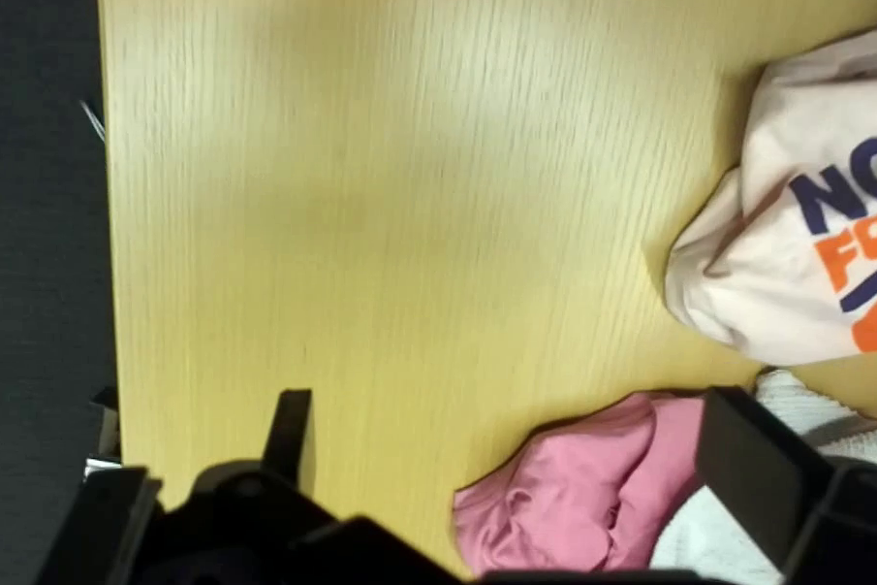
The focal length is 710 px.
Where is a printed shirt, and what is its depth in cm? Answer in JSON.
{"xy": [858, 224], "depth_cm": 40.3}
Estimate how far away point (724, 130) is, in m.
0.44
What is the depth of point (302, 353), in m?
0.47
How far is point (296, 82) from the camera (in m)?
0.41
